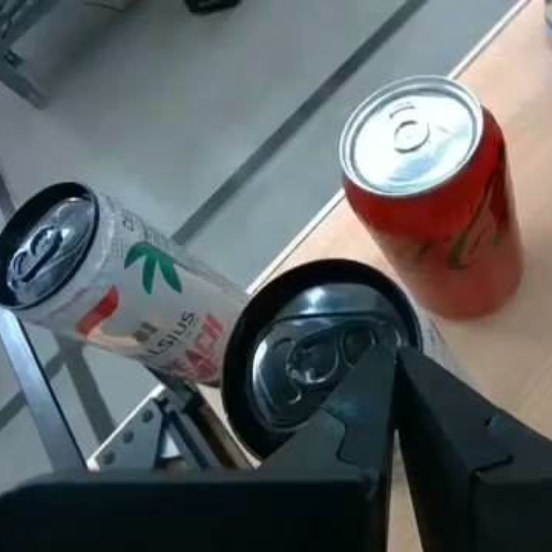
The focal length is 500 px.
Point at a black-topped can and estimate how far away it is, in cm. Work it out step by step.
Pixel: (330, 308)
Edge pixels: (223, 385), (418, 307)
Size in the image = sqrt((418 - 223)**2 + (385 - 307)**2) = 210 px
Actual size ~ 5.4 cm
Depth = focal length * actual size / size in the image = 500 * 5.4 / 210 = 12.9 cm
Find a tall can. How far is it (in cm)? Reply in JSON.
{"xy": [94, 278], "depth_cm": 17.6}
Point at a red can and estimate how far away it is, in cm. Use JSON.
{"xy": [428, 184], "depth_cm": 16.9}
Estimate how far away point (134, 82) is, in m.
2.172
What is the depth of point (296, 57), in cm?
181.9
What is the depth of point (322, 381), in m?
0.123
